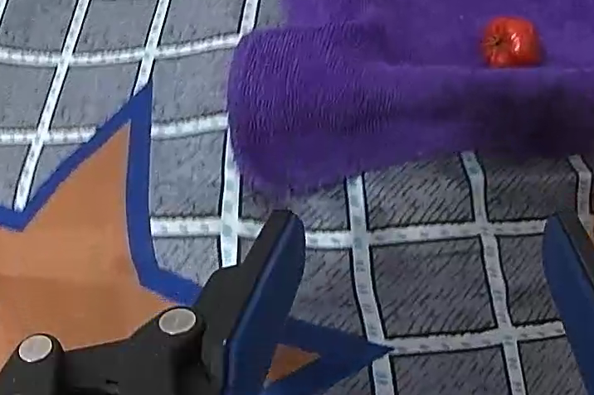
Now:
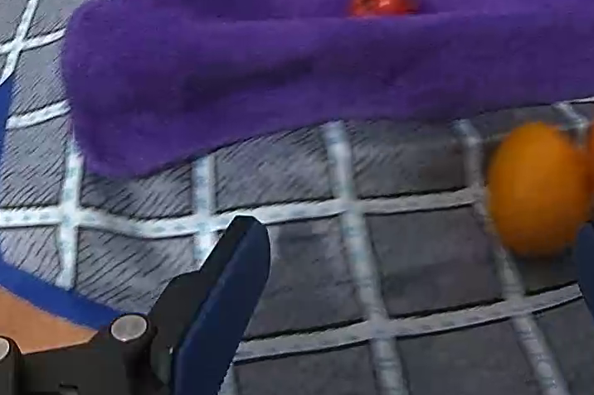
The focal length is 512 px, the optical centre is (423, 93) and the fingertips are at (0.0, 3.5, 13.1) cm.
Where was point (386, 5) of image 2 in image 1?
[517, 51]
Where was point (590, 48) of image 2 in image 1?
out of view
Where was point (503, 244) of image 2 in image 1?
out of view
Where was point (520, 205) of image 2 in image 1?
out of view
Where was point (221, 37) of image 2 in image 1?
[388, 79]
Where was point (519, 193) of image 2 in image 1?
out of view
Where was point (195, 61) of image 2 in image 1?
[363, 98]
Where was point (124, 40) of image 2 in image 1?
[290, 78]
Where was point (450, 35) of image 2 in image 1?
[581, 87]
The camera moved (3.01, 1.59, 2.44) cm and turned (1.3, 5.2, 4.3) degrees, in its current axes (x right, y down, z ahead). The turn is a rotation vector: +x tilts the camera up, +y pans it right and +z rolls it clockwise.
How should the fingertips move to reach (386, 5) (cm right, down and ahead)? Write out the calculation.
Match in image 1: (517, 51)
Lens distortion: small
With the camera's turn undone = (517, 51) rotated by (-1.3, -5.2, -4.3) degrees = (467, 58)
Disparity in x = 467 - 386 = 81 px
Pixels from centre = 467 - 423 = 44 px
Depth = (focal length * move right - pixels from centre * move ahead) / disparity = (512 * 3.01 - 44 * 2.44) / 81 = (1541.12 - 107.36) / 81 = 1433.76 / 81 = 17.7 cm
Right of the camera = (x - centre x) * depth / focal length = (386 - 423) * 17.7 / 512 = -1.3 cm
Down from the camera = (y - centre y) * depth / focal length = (5 - 93) * 17.7 / 512 = -3.0 cm
From the fingertips = (right, down, depth) - fingertips = (-1.3, -3.0, 17.7) - (0.0, 3.5, 13.1) = (-1.3, -6.5, 4.6) cm
Between the fingers? no
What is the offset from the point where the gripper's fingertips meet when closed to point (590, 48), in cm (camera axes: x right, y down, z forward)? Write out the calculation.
Match in image 1: out of view, so can't triangulate
Depth by eye: about 17.5 cm
Right of the camera: about 5.9 cm
Down from the camera: about -1.6 cm
From the fingertips = (right, down, depth) - fingertips = (5.9, -1.6, 17.5) - (0.0, 3.5, 13.1) = (5.9, -5.1, 4.4) cm
Between the fingers? no
